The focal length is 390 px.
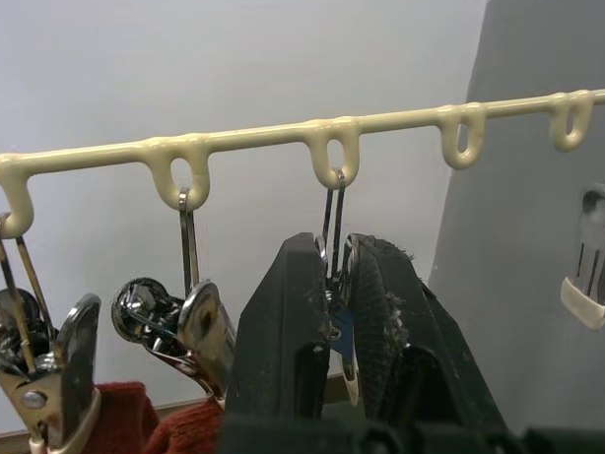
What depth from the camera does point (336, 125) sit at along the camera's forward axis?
3.73 inches

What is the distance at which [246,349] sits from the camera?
0.209 ft

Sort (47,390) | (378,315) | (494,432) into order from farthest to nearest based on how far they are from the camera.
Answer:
1. (47,390)
2. (378,315)
3. (494,432)

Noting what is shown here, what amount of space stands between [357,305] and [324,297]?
17 mm

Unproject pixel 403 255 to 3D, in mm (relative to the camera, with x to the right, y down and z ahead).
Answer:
(23, 7, 89)

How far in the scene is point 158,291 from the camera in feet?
0.34

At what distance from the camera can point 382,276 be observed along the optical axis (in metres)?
0.08

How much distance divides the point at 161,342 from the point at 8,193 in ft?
0.17

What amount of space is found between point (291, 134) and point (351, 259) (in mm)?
33

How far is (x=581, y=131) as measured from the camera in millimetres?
118

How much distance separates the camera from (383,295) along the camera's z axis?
0.239ft

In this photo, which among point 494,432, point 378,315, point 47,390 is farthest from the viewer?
point 47,390

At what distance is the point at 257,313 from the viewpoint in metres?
0.07

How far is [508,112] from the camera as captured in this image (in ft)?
0.36

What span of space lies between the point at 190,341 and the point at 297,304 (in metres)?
0.04

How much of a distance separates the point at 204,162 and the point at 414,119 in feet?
0.18

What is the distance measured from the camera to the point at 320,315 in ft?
0.22

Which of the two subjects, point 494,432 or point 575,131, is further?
point 575,131

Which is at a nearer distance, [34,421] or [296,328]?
[296,328]

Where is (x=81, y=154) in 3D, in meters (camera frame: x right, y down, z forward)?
(-0.051, -0.017, 0.087)

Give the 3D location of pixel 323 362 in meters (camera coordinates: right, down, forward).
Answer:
(0.003, 0.022, 0.062)

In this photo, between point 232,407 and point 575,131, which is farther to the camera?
point 575,131

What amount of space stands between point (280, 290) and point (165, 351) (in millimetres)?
49
